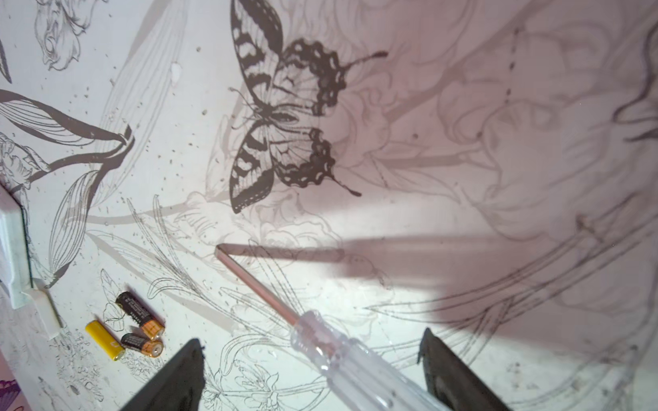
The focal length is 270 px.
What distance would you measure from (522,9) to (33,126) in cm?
30.3

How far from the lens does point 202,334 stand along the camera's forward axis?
0.177m

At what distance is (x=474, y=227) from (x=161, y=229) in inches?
6.60

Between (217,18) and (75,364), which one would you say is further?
(75,364)

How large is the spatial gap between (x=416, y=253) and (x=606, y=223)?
0.051m

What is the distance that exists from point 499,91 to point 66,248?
1.082 ft

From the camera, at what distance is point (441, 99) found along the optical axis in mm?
85

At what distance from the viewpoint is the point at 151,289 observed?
188 millimetres

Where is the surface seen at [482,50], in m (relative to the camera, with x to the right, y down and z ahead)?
(0.043, -0.041, 0.078)

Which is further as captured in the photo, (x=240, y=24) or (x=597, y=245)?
(x=240, y=24)

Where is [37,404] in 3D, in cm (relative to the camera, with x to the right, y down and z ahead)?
(-53.9, 34.5, 47.1)

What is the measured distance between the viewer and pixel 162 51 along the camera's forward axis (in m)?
0.123

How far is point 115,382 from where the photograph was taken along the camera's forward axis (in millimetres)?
270

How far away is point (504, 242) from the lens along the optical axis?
9.0 cm

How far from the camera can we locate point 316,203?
11.3 cm

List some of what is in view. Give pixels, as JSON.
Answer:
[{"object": "screwdriver", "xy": [349, 365]}]

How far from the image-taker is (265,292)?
5.55 inches

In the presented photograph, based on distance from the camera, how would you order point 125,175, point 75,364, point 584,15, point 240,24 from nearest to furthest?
1. point 584,15
2. point 240,24
3. point 125,175
4. point 75,364
